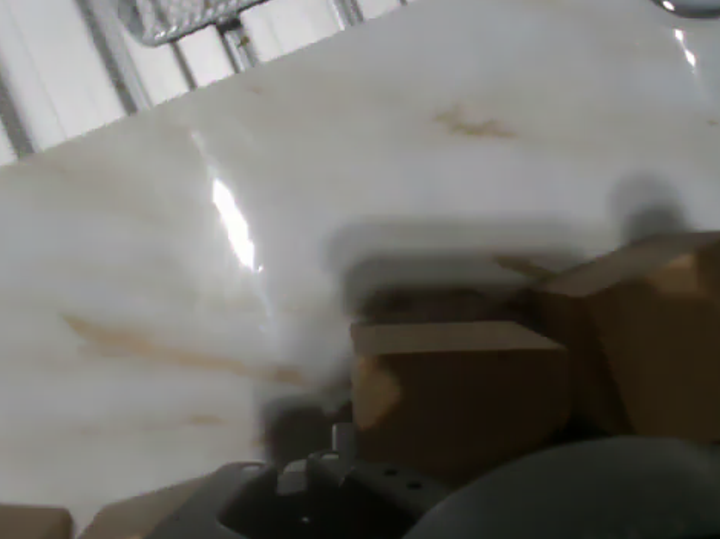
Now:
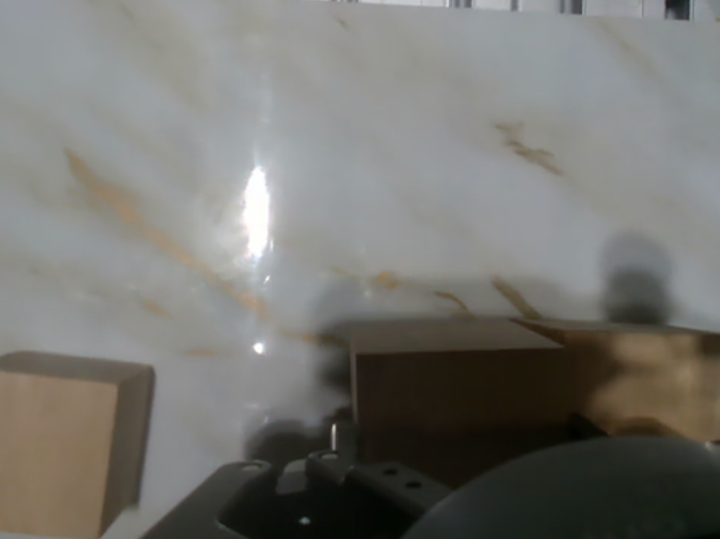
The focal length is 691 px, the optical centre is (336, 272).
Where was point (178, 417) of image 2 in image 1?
hidden
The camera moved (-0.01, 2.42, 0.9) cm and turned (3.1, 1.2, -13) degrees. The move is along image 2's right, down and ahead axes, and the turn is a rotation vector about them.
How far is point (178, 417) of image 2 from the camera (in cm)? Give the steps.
In image 1: hidden, so can't triangulate
Depth ~ 26.6 cm
